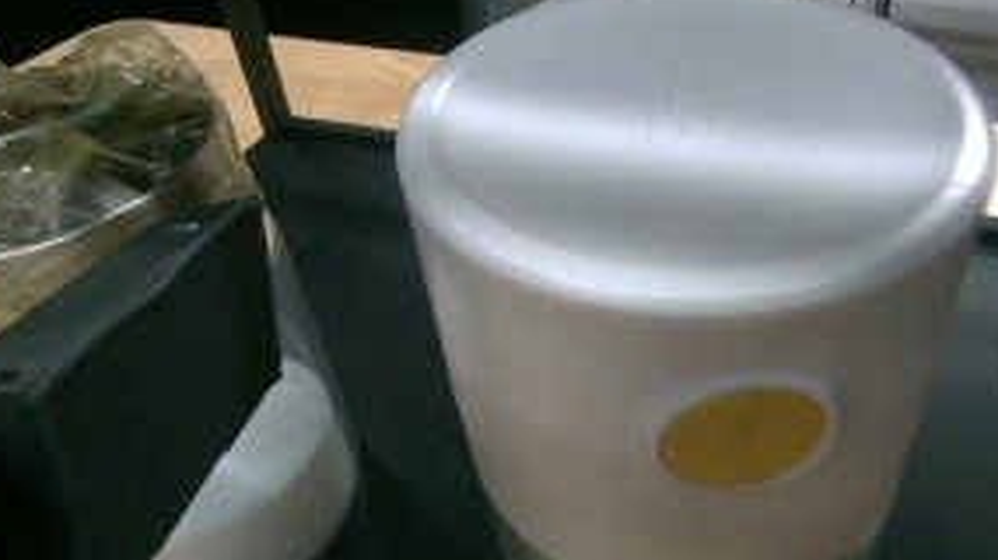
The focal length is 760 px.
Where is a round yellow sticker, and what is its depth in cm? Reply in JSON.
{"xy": [747, 435], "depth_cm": 6.4}
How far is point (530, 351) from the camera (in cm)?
6.5
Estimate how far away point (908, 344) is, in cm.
6.6
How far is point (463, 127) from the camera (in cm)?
7.7
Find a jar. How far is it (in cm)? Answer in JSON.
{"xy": [698, 278], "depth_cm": 5.9}
